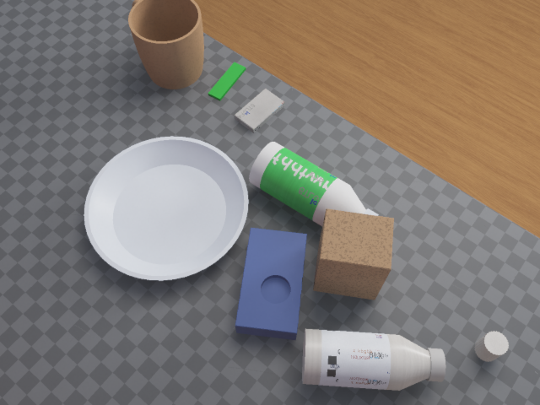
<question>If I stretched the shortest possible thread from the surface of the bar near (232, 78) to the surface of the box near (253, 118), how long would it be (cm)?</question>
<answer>3.3 centimeters</answer>
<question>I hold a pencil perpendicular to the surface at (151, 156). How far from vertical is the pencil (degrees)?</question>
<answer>43°</answer>
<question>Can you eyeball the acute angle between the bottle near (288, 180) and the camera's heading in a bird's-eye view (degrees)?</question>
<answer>56°</answer>
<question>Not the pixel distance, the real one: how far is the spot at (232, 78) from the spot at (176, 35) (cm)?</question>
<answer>9.5 centimeters</answer>
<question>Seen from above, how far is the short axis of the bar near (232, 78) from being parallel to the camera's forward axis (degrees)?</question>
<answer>59°</answer>
